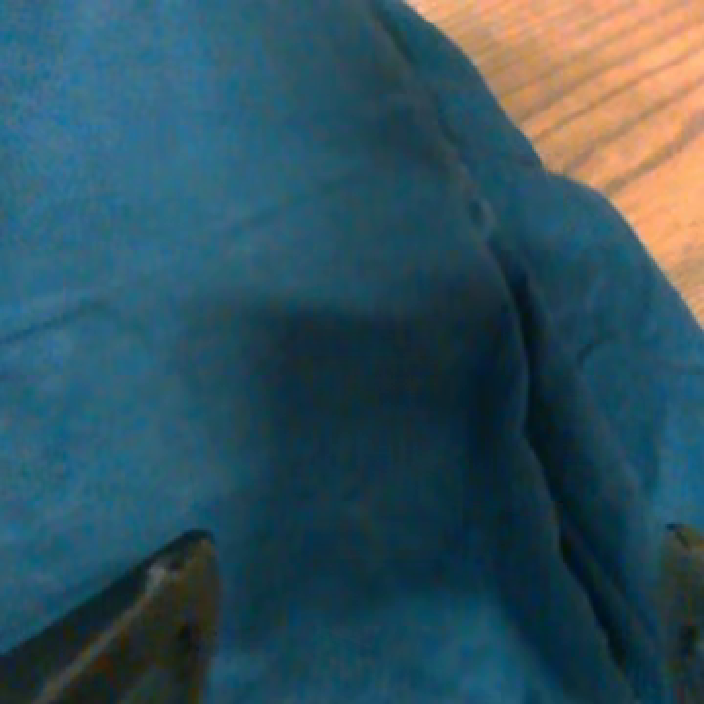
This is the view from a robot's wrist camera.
Operator: how far left or right do the fingers have to go to be in line with the navy garment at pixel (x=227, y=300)
Roughly is fine.
Robot: 5 cm left to line up with the navy garment.
Operator: How far forward is the navy garment, measured from the fingertips along where the gripper points? Roughly is fine.
Robot: I'd say 7 cm.
